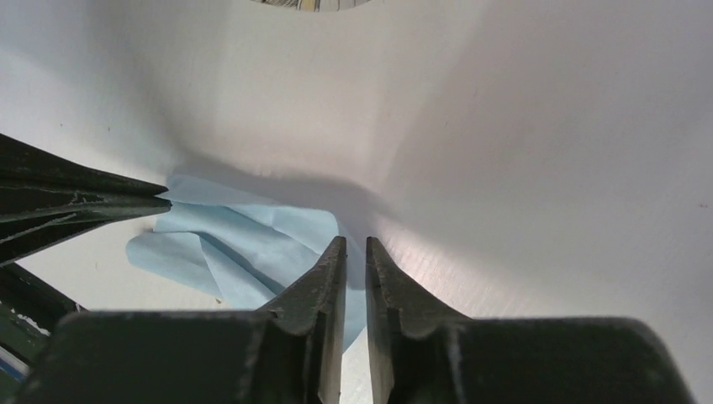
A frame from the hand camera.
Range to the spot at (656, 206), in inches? Around 5.4 in.
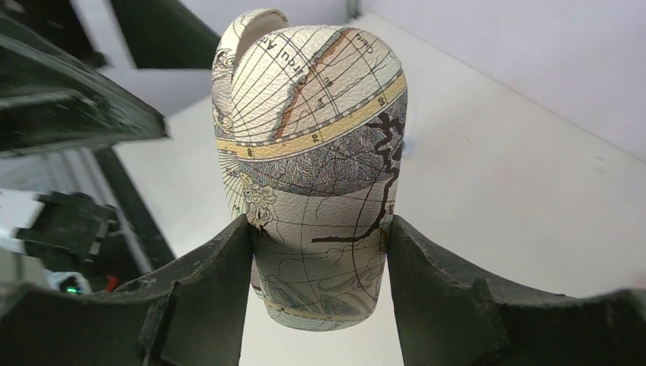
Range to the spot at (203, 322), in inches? Around 3.2 in.
